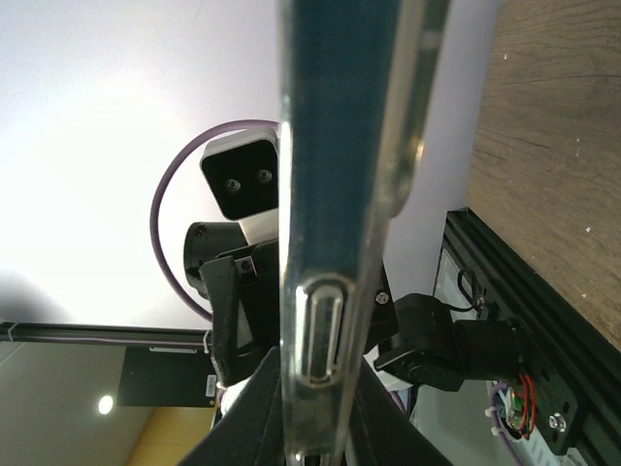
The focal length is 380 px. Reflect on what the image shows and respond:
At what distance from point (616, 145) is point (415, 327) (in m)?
0.225

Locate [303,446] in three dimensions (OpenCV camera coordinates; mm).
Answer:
(-1, 36, 63)

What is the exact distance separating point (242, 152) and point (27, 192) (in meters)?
0.679

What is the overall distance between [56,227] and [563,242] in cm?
80.2

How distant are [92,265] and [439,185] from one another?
2.220 feet

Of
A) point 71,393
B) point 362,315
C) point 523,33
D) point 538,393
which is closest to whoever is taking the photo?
point 362,315

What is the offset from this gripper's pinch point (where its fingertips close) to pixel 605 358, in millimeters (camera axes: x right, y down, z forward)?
(229, 63, 195)

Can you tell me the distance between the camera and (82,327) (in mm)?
812

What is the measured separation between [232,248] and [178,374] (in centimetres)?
76.1

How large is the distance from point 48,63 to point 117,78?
0.361 ft

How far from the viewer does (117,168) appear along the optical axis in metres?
0.660

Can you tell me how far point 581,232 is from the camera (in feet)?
1.041

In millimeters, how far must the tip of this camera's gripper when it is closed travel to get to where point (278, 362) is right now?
18

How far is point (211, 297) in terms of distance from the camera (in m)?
0.179

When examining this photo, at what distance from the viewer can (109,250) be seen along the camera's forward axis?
0.731 m

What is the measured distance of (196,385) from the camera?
0.937 metres

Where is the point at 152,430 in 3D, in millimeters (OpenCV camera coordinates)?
(-1492, 1892, 3591)

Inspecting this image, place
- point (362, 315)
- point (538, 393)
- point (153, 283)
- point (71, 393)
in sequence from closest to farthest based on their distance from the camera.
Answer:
point (362, 315) → point (538, 393) → point (153, 283) → point (71, 393)

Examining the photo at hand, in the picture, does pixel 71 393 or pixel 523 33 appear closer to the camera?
pixel 523 33

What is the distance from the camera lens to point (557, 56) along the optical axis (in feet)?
1.170

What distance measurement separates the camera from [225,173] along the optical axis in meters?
0.206

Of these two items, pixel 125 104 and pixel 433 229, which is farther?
pixel 433 229

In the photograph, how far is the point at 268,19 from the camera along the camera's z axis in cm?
56.1

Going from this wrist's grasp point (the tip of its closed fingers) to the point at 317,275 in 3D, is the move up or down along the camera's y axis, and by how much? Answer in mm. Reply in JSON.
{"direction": "up", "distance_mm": 29}

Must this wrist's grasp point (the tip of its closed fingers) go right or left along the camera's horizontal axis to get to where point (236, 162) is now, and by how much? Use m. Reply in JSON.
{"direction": "left", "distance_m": 0.040}

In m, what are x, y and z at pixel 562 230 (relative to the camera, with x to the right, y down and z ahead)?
(0.233, -0.002, 0.344)
